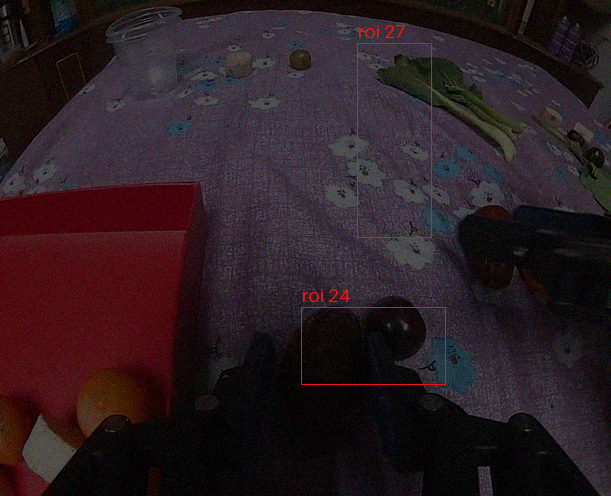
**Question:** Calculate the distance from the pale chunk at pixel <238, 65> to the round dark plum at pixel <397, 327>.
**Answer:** 28.8 centimeters

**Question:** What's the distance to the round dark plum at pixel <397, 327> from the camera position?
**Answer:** 11.8 centimeters

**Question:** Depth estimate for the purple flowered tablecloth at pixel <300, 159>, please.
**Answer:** 20.8 centimeters

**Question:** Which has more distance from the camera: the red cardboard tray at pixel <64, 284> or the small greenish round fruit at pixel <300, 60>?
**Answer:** the small greenish round fruit

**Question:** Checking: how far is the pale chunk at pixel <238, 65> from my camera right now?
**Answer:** 27.7 centimeters

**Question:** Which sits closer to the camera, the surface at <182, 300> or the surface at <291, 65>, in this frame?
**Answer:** the surface at <182, 300>

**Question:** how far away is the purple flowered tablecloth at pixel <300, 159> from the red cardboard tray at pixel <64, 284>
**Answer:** 16.6 centimeters

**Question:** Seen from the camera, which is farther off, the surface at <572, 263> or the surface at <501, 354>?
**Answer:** the surface at <501, 354>

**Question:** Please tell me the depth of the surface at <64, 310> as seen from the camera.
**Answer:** 12.6 centimeters

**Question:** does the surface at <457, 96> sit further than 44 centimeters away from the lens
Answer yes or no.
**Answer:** no

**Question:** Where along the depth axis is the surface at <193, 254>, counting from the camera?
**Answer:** 13.4 centimeters

